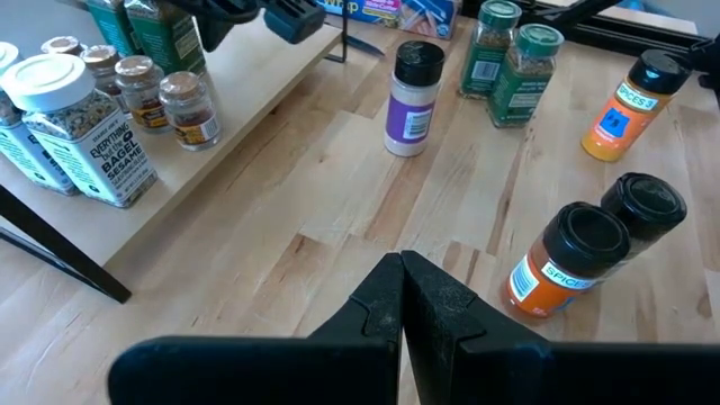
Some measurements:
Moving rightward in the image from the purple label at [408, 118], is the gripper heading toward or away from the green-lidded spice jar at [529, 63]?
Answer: Toward
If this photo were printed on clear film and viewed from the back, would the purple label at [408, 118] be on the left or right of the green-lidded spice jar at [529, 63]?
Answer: Right
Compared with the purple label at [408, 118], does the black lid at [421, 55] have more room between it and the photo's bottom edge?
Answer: Yes
